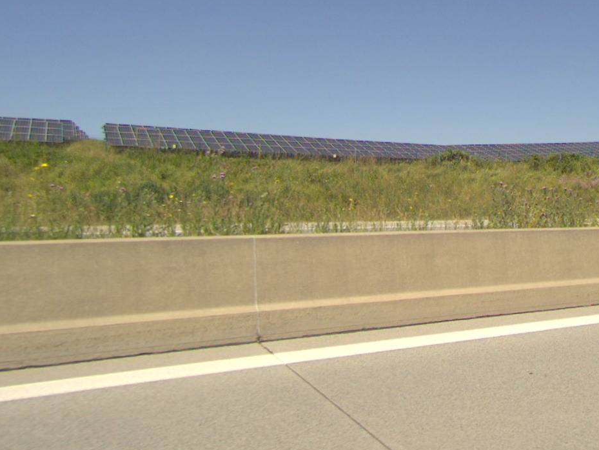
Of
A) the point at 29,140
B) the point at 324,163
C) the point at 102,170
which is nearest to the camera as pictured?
the point at 29,140

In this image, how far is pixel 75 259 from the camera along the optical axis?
5590 mm

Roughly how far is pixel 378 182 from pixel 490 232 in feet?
88.7

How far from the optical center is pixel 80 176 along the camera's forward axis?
2941 centimetres

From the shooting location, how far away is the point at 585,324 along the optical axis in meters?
6.23

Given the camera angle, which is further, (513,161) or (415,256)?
(513,161)

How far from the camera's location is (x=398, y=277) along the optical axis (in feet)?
21.4

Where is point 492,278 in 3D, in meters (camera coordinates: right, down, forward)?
(2.15, 0.59, 6.89)

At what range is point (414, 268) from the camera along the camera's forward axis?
6563 millimetres

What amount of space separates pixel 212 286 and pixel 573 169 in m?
41.5

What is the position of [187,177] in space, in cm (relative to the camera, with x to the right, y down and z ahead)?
(-505, -214, 3087)

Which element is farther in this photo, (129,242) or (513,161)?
(513,161)

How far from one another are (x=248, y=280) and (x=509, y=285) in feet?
9.73

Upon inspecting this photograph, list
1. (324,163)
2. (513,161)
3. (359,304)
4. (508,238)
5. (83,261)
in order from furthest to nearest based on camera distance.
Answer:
(513,161), (324,163), (508,238), (359,304), (83,261)

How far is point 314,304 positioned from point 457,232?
1816mm

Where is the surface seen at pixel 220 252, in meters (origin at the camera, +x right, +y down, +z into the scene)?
(-0.67, 0.23, 5.91)

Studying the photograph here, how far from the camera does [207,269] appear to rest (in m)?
5.88

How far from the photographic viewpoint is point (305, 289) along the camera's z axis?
617 cm

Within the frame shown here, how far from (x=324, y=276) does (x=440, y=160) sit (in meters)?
33.7

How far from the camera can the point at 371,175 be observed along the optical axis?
3432cm

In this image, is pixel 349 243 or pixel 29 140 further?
pixel 29 140

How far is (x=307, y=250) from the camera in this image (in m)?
6.18

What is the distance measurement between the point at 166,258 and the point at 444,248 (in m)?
2.83
